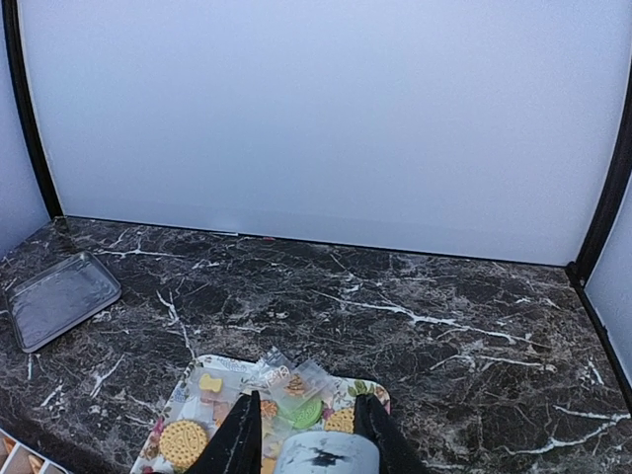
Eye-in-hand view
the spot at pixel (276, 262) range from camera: 52 cm.
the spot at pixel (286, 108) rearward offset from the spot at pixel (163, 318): 7 cm.
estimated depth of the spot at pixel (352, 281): 47 cm.
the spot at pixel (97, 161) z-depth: 62 cm.
